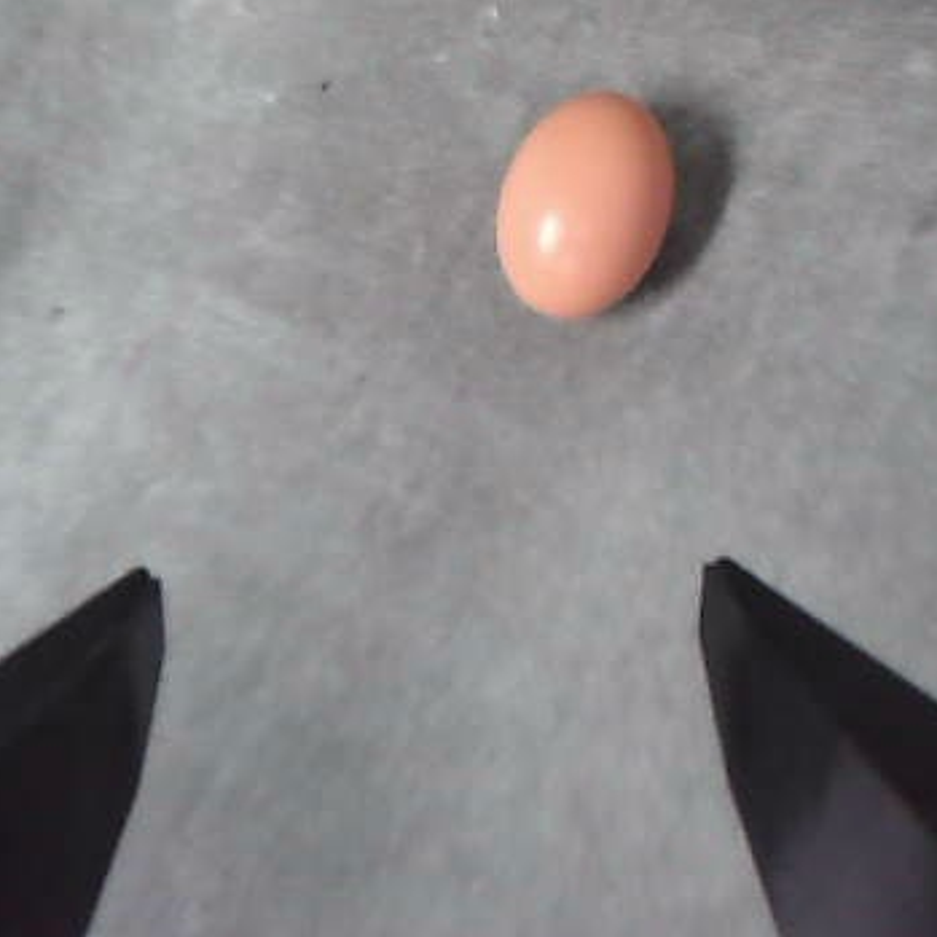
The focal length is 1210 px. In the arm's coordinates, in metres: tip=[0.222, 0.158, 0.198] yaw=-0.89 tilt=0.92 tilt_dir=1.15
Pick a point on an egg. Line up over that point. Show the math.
Egg: at (589, 183)
Spot straight below the gripper: (844, 742)
Error right in the image: about -0.034 m
Error up in the image: about 0.125 m
Image right, in the arm's axes = (cos(yaw), sin(yaw)) = (cos(-0.89), sin(-0.89)) = (0.629, -0.777)
Image up, in the arm's axes = (-sin(yaw), cos(yaw)) = (0.777, 0.629)
Move = error right * image right + error up * image up = -0.034 * (0.629, -0.777) + 0.125 * (0.777, 0.629) = (0.076, 0.105) m
New position = tip + move = (0.222, 0.158) + (0.076, 0.105) = (0.298, 0.263) m
Distance to move = sqrt(0.076^2 + 0.105^2) = 0.130 m
Lined up already (within 0.02 m)? 0.130 >= 0.02, so no
